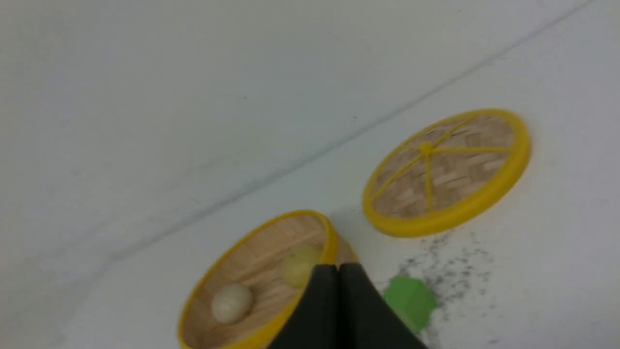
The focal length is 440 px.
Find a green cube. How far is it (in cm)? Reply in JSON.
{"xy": [408, 296], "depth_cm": 39.1}
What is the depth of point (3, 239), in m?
1.023
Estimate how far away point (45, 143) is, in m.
0.882
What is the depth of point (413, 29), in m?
0.729
